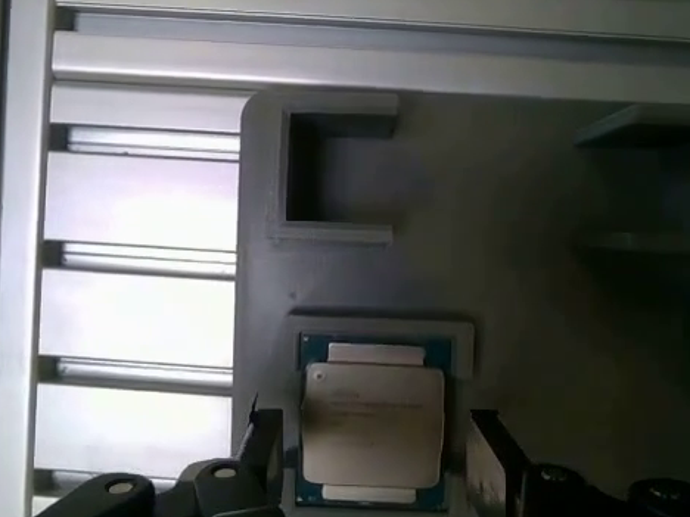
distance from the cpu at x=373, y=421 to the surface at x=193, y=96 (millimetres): 120
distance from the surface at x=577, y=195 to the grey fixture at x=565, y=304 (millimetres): 35
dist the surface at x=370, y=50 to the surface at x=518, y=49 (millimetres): 49
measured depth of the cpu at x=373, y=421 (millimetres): 175
